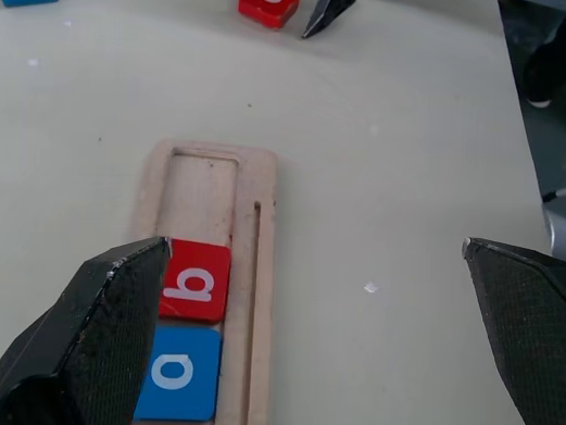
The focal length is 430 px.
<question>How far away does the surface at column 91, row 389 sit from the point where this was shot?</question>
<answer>Approximately 0.063 m.</answer>
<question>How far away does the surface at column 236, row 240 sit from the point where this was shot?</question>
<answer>Approximately 0.177 m.</answer>
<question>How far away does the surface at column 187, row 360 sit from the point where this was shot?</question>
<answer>Approximately 0.148 m.</answer>
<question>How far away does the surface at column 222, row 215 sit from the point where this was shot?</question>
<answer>Approximately 0.183 m.</answer>
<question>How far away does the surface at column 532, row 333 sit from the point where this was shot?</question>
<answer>Approximately 0.076 m.</answer>
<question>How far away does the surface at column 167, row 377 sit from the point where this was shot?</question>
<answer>Approximately 0.144 m.</answer>
